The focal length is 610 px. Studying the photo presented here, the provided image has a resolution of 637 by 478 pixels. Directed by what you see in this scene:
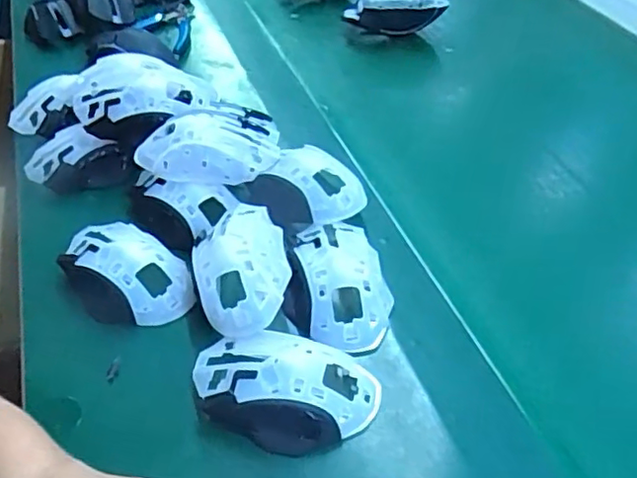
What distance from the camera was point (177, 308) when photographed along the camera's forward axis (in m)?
0.435

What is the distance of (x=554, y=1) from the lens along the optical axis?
0.798 metres

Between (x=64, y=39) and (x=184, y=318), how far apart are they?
469 millimetres

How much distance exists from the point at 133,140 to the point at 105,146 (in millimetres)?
27

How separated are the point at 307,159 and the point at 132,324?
19.0 centimetres

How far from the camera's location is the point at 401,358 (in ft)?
1.358

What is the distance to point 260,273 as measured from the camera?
409 mm

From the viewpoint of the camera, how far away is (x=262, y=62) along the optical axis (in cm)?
73.2

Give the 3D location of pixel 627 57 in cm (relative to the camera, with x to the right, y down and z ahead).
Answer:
(35.3, -20.7, 73.7)

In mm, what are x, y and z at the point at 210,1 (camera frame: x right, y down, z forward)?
(-147, -320, 830)

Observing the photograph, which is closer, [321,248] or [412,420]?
[412,420]

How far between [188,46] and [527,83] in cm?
43.3

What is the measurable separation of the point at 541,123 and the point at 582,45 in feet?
0.325

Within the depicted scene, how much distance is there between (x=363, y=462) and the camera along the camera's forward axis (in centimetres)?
36.6

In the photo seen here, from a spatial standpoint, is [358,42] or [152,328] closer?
[152,328]

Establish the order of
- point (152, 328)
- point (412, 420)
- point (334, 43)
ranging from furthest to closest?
point (334, 43), point (152, 328), point (412, 420)

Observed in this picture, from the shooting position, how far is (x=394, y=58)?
750mm

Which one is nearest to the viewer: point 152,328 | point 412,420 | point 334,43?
point 412,420

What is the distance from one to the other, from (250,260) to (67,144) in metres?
0.242

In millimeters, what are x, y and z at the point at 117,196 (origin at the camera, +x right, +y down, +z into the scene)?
(-179, -38, 533)

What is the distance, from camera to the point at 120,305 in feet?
1.420

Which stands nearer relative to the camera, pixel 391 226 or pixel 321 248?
pixel 321 248

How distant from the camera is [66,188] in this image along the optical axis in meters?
0.535
